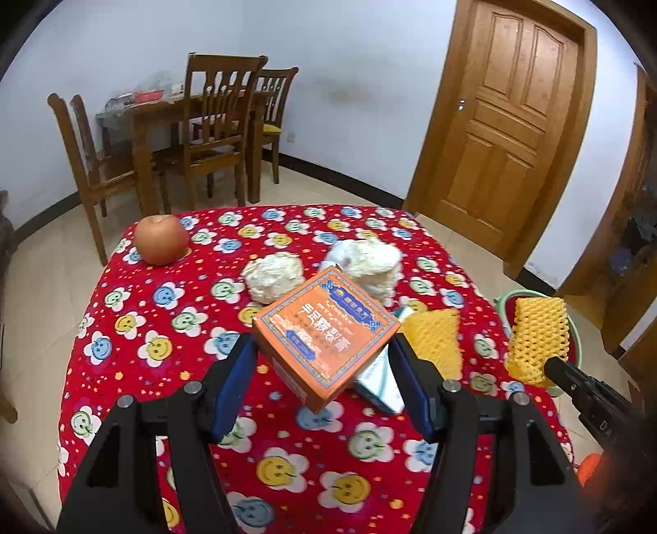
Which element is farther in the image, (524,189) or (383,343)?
(524,189)

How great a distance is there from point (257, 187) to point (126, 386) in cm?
153.7

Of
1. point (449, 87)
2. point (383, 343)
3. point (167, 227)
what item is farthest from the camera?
point (449, 87)

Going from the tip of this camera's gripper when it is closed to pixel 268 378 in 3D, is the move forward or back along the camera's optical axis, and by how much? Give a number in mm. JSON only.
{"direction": "forward", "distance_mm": 75}

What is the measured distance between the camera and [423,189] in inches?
65.75

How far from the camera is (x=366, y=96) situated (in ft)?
4.773

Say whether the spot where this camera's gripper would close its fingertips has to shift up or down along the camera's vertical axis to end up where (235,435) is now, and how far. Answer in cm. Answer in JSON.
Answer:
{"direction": "down", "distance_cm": 9.4}

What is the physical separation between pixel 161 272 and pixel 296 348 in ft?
0.897

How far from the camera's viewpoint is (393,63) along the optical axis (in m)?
1.213

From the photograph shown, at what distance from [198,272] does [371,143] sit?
171.1 centimetres

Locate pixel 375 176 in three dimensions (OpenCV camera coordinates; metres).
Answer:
(0.373, -0.706, 1.759)

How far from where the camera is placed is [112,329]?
0.196m

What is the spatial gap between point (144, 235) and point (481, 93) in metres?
1.932

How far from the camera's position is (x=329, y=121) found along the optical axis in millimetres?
1722

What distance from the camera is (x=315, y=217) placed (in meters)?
0.426

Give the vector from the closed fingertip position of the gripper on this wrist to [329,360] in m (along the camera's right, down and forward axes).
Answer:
(0.002, -0.002, -0.042)

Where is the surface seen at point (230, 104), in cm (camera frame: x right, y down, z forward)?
(-43.7, -77.0, 91.6)

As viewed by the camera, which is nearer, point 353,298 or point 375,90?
point 353,298

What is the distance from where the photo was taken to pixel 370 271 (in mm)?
230

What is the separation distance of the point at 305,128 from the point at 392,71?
876 mm

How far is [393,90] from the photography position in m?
1.324

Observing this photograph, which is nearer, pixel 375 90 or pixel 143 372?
pixel 143 372

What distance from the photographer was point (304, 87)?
165.3cm

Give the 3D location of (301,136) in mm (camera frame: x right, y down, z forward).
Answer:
(-204, -1154, 1924)

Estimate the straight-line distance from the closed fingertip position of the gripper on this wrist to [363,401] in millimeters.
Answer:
108

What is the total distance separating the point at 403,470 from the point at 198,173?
1.253 metres

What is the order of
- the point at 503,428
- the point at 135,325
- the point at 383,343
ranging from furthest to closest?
the point at 135,325, the point at 383,343, the point at 503,428
